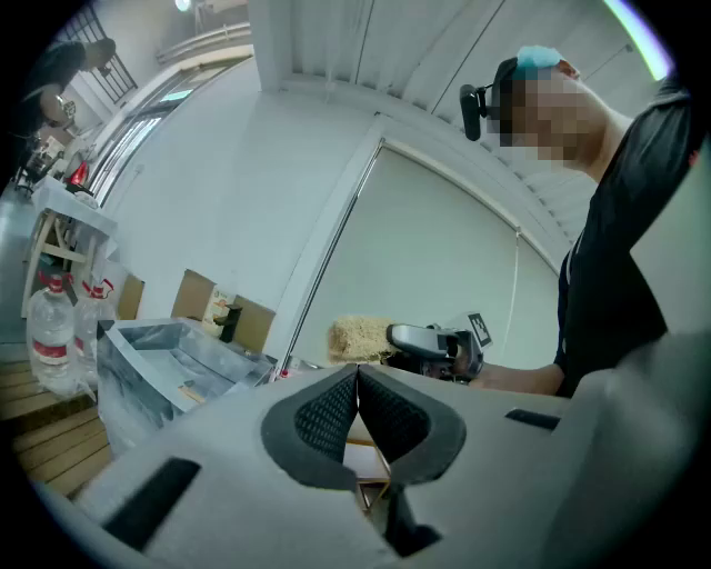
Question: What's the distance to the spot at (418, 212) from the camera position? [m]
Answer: around 1.268 m

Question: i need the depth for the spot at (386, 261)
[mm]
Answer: around 1162 mm

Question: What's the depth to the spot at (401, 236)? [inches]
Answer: around 47.6 in

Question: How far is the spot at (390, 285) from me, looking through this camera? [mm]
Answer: around 1148 mm

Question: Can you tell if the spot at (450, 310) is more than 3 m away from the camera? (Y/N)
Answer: N

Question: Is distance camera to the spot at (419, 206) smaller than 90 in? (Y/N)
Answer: Y

